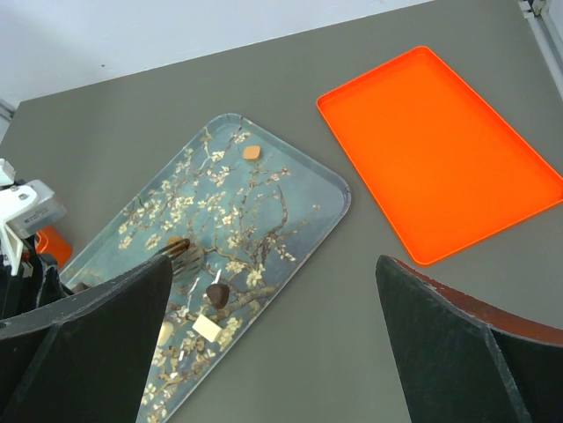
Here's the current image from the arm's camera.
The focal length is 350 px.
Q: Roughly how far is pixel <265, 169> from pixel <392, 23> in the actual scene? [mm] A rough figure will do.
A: 360 millimetres.
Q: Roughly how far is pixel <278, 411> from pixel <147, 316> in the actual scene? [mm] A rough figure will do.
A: 341 millimetres.
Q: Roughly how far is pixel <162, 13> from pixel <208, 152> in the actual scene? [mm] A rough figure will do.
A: 298 millimetres.
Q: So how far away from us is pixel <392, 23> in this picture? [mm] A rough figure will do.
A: 613 millimetres.
